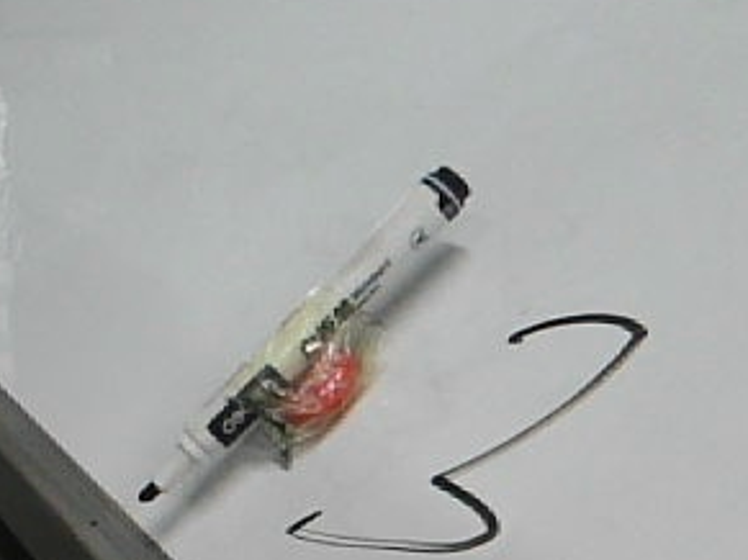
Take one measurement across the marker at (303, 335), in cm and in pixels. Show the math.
True size ≈ 13.7 cm
Endpoints: (143, 502), (459, 176)
Size in the image = √((459 - 143)² + (502 - 176)²) = 454 px
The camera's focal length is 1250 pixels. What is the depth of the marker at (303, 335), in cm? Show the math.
Depth = focal length · true size / size in the image = 1250 · 13.7 / 454 = 37.7 cm
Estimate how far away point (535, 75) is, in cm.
41.6
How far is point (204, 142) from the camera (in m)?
0.518
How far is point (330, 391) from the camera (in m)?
0.381
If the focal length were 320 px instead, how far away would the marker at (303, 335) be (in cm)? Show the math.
Depth = focal length · true size / size in the image = 320 · 13.7 / 454 = 9.7 cm
